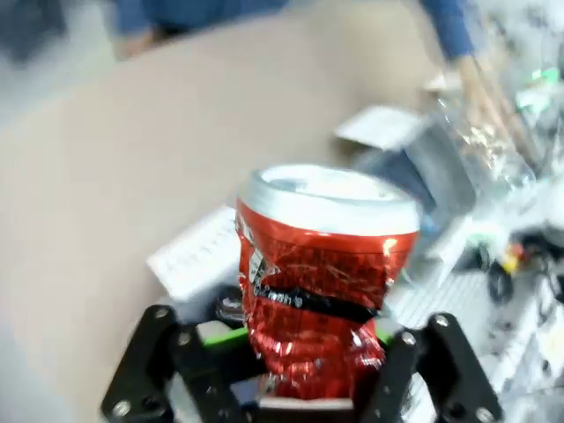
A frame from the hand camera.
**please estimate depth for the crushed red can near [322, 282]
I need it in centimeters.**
8.7

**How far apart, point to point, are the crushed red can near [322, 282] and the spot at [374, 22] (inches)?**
32.2

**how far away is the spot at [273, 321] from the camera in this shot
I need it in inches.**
3.6

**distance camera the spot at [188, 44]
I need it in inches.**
18.7

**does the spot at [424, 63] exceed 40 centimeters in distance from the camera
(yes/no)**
Yes

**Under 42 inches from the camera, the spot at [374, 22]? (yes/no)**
Yes

